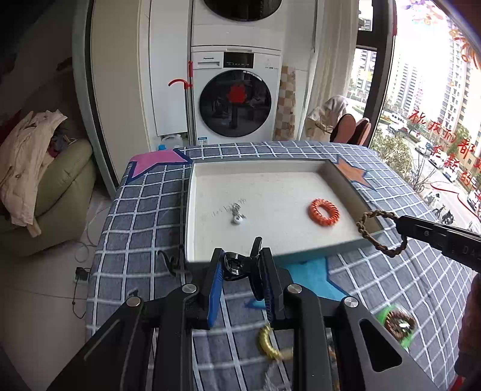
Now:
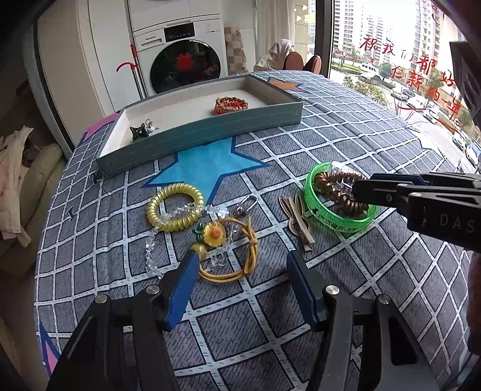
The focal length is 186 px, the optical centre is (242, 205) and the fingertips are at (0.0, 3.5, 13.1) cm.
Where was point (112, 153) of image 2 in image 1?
[202, 262]
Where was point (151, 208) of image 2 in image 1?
[266, 340]
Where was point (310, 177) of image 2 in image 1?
[382, 320]
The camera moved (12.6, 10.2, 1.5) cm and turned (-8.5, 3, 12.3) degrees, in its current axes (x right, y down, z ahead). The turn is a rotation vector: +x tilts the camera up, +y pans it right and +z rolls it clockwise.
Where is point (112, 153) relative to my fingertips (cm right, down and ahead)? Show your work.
In image 1: (202, 262)
Lens distortion: too large to triangulate
Depth ~ 17.9 cm
Right of the camera ~ -15.9 cm
Down from the camera ~ -6.4 cm
From the fingertips = (right, down, depth) - fingertips = (-15.9, -6.4, 17.9) - (0.0, 3.5, 13.1) = (-15.9, -9.9, 4.8) cm
Between the fingers? no
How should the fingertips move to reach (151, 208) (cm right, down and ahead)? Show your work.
In image 1: (266, 340)
Lens distortion: too large to triangulate
Depth ~ 15.7 cm
Right of the camera ~ -8.4 cm
Down from the camera ~ 0.3 cm
From the fingertips = (right, down, depth) - fingertips = (-8.4, 0.3, 15.7) - (0.0, 3.5, 13.1) = (-8.4, -3.2, 2.6) cm
Between the fingers? no
